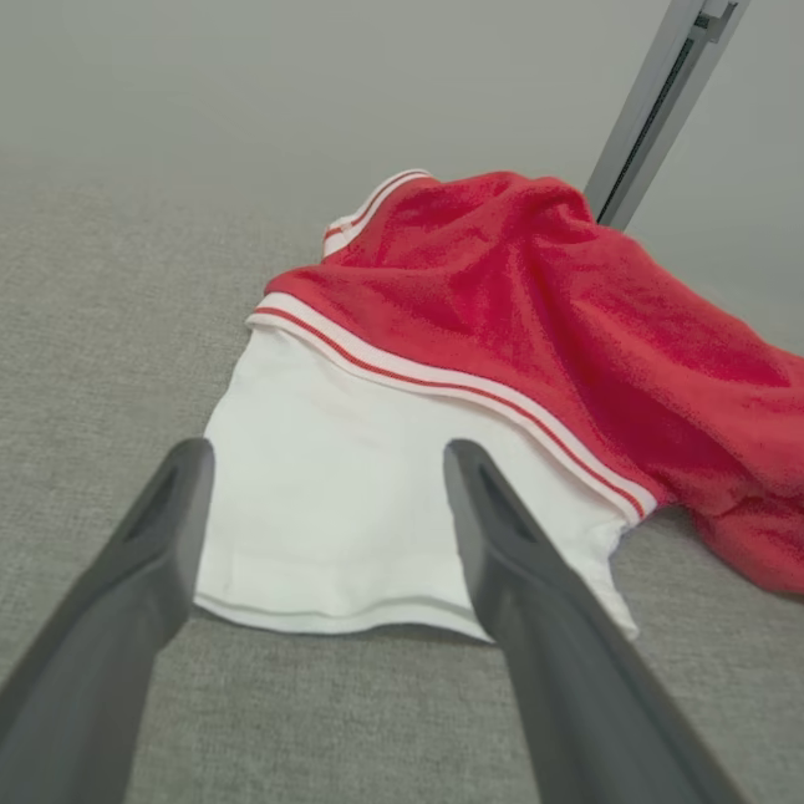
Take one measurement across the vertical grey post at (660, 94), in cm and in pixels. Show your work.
Actual size ≈ 6.3 cm
Edge pixels: (635, 82), (690, 110)
Apparent size = √((690 - 635)² + (110 - 82)²) = 62 px
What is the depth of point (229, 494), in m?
0.181
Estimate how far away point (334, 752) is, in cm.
14.1
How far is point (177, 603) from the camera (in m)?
0.082
